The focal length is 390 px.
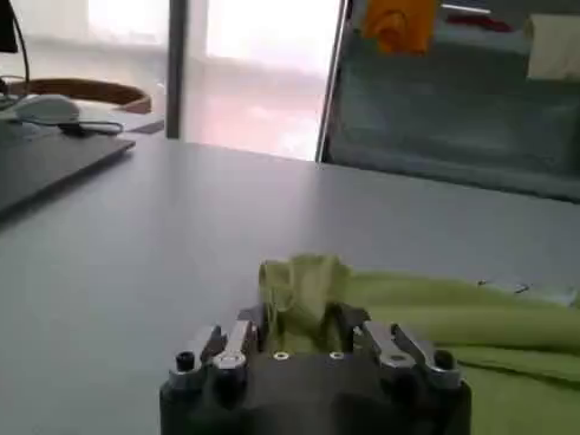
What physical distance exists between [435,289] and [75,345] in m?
0.20

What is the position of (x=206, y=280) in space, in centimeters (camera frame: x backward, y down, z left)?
(-25.7, 4.2, 5.6)

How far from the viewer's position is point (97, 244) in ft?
0.92

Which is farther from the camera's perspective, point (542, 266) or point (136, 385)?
point (542, 266)

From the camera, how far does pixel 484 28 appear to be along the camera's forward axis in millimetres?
1133

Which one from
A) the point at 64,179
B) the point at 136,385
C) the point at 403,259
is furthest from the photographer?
the point at 64,179

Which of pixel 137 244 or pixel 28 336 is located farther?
pixel 137 244

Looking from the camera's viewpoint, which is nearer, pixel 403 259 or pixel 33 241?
pixel 33 241

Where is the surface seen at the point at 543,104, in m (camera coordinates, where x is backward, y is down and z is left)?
(-1.430, -0.407, -0.917)

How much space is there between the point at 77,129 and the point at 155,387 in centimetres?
47.1

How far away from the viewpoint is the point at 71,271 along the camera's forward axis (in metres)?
0.24

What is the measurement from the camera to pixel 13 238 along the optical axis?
0.27 metres

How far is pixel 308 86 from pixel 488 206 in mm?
1268

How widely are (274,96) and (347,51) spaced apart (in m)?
0.41

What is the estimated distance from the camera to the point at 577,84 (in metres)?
1.40

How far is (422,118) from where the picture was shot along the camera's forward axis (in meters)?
1.48

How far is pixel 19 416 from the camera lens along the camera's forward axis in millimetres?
144

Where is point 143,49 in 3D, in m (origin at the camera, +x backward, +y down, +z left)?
(-1.730, -0.754, 0.658)

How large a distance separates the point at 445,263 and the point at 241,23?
1.59 meters

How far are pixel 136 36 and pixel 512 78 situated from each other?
1.54 meters

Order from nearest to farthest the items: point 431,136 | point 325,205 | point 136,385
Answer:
point 136,385 < point 325,205 < point 431,136

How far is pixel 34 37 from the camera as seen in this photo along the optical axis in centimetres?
175.5

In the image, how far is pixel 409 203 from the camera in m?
0.50
